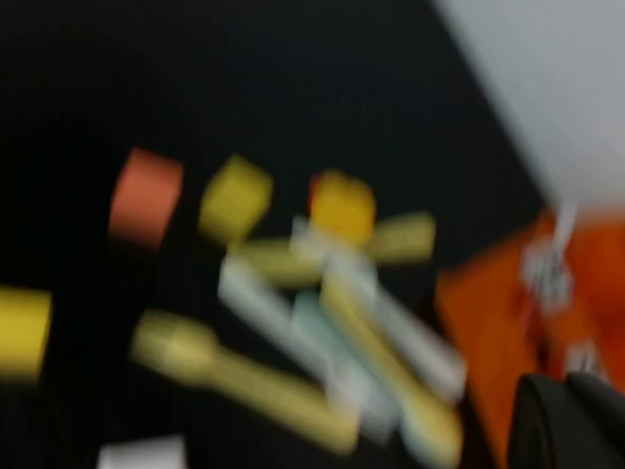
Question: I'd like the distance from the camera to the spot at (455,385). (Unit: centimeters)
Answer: 46.9

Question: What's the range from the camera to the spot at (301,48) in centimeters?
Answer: 58.2

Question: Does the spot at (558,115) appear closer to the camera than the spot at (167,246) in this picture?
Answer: no

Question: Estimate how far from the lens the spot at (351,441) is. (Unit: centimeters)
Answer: 42.6

